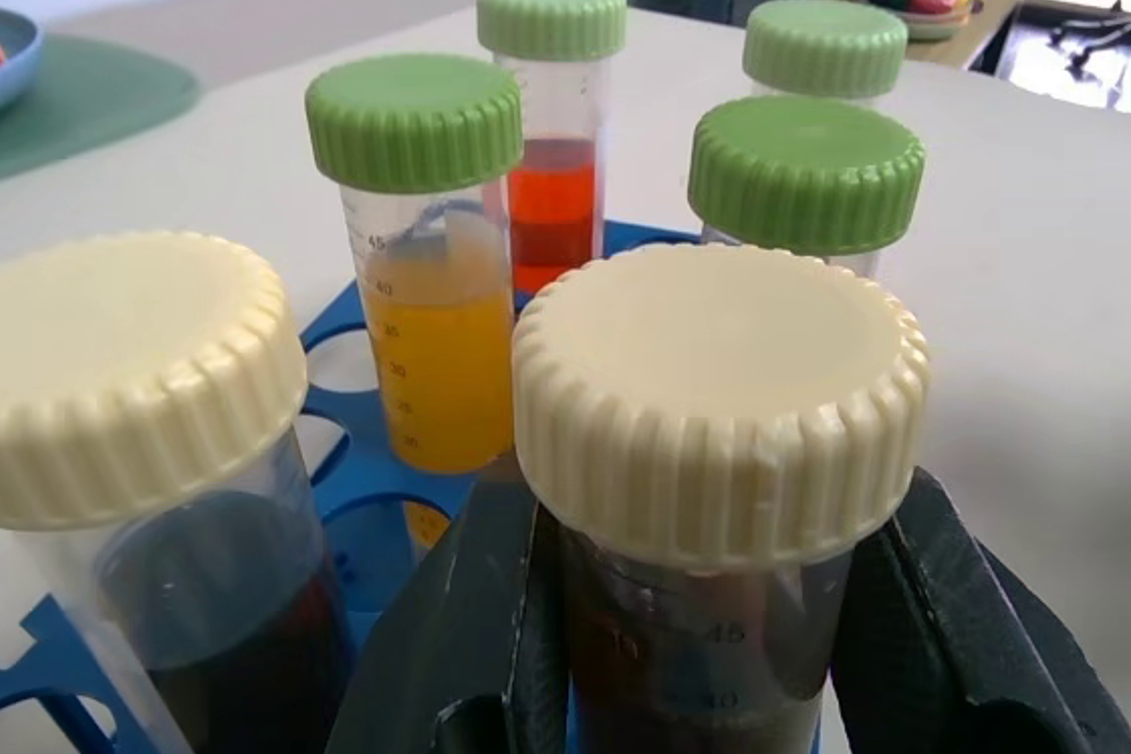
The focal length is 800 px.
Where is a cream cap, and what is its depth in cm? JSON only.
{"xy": [722, 400], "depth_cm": 5.8}
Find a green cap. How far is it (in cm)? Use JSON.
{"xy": [400, 123], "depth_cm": 11.7}
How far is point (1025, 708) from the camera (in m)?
0.056
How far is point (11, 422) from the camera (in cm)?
6.4
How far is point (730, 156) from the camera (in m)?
0.114
